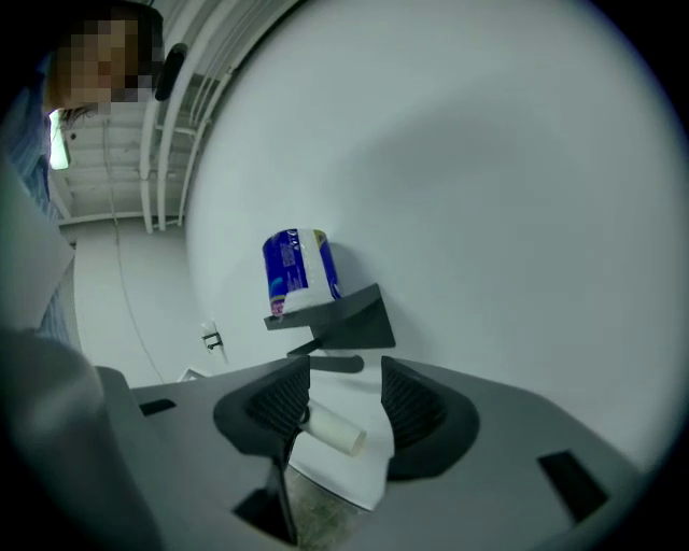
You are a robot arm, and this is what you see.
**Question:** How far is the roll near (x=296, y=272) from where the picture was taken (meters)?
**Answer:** 0.186 m

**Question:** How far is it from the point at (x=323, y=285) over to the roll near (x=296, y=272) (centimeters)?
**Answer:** 3.5 cm

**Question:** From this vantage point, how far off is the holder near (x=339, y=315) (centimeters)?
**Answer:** 15.3 cm

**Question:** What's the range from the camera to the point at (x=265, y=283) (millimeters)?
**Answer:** 404 mm

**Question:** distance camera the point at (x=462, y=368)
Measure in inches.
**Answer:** 6.5 in

